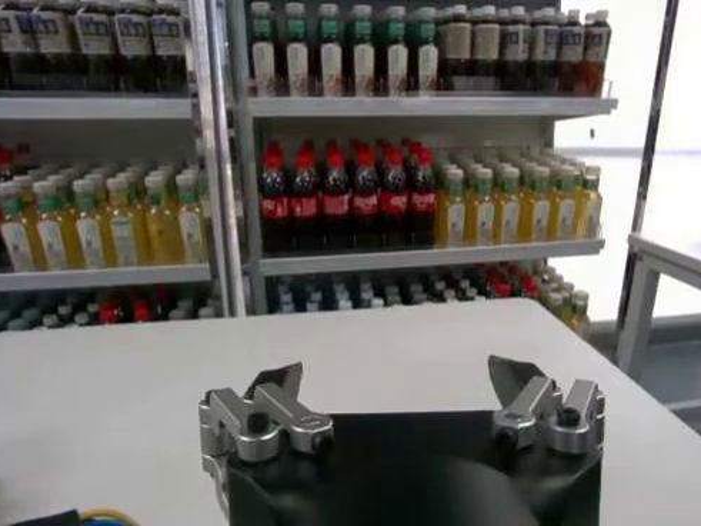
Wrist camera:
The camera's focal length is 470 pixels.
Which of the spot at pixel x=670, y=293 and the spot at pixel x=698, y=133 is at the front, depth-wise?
the spot at pixel x=698, y=133

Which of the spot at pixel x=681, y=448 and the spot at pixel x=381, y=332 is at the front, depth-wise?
the spot at pixel x=681, y=448

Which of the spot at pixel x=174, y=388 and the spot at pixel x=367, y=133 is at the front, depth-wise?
the spot at pixel x=174, y=388

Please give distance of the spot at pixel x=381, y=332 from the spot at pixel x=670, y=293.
2.06 metres

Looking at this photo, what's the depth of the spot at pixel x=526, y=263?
1.39 metres

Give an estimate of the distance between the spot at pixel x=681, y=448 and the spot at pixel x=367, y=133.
1.17 metres

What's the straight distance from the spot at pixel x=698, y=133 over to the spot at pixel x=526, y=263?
1.07 metres

